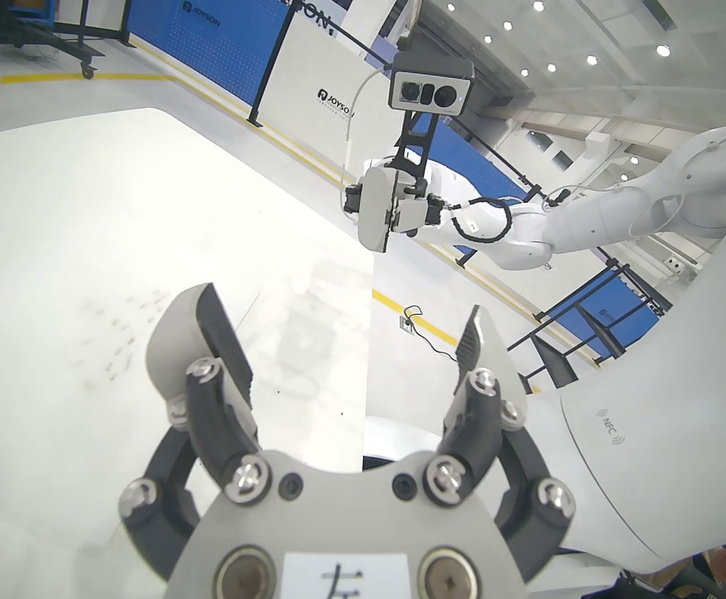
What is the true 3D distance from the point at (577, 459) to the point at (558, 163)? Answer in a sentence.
The straight-line distance between the point at (577, 459) and the point at (558, 163) is 678.0cm.
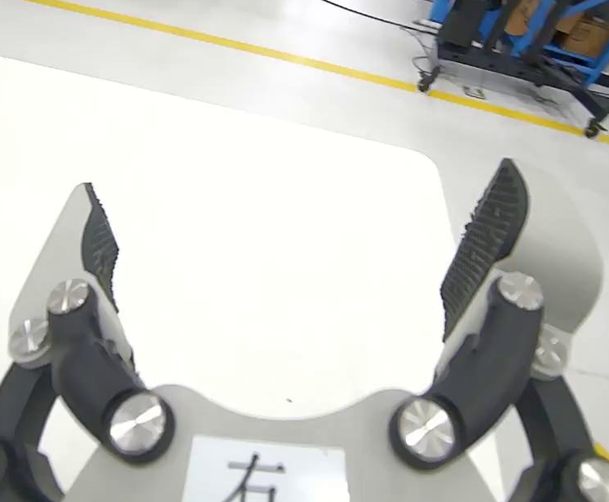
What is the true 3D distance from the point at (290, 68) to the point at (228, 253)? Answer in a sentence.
The straight-line distance between the point at (290, 68) and the point at (228, 253) is 177.1cm.
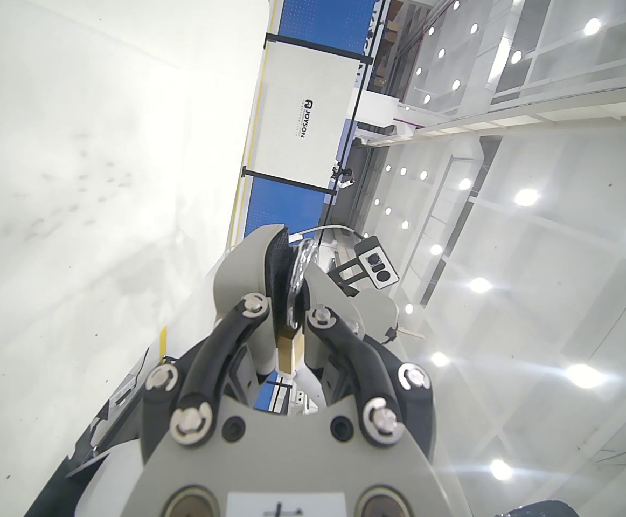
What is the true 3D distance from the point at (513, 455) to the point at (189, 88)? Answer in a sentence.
The straight-line distance between the point at (513, 455) and the point at (189, 88) is 815.0cm.
